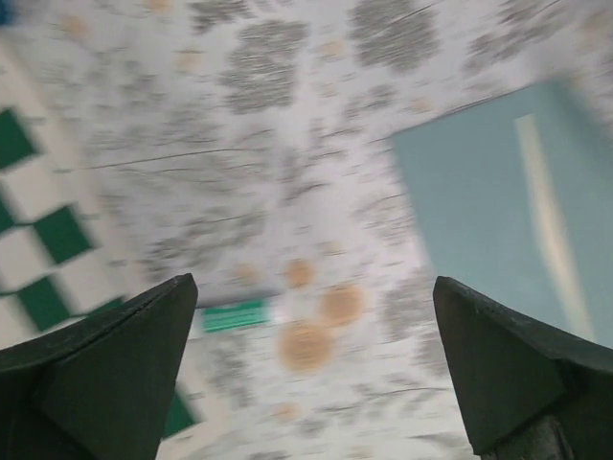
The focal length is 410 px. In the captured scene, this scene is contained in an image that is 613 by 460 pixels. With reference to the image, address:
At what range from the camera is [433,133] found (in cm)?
28.6

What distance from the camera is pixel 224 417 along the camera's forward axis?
0.31 metres

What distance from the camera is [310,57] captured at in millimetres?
282

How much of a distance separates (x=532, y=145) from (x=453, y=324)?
0.21 m

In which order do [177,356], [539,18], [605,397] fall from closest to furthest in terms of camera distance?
[605,397], [177,356], [539,18]

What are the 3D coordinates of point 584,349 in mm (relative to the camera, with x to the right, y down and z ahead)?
(56, 24, 80)

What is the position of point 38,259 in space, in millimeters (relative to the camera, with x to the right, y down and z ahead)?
(-190, 21, 296)

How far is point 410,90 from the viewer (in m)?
0.28

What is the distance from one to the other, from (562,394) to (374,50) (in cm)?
26.0

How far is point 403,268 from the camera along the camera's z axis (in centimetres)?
29.6

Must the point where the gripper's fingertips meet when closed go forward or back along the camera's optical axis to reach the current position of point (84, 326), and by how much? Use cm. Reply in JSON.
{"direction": "back", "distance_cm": 5.2}

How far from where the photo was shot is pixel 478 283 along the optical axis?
11.66 inches

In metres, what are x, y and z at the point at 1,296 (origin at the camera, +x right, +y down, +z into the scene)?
(-0.219, 0.048, 0.298)

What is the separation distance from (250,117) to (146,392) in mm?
215

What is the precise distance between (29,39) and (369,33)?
231mm

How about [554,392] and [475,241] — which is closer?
[554,392]

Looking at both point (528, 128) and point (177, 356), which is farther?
point (528, 128)

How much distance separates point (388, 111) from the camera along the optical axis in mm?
285

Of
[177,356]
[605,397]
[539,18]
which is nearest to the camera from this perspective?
[605,397]

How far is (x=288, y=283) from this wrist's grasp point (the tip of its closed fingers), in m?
0.15

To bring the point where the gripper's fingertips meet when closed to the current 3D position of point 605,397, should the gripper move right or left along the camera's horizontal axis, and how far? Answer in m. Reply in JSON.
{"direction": "right", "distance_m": 0.043}

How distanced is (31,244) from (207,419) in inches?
7.04

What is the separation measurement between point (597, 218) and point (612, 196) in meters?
0.02

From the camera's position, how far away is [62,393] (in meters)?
0.07

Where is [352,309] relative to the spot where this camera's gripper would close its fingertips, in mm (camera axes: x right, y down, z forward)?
(32, 37, 150)

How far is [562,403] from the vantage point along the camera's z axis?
7.0 cm
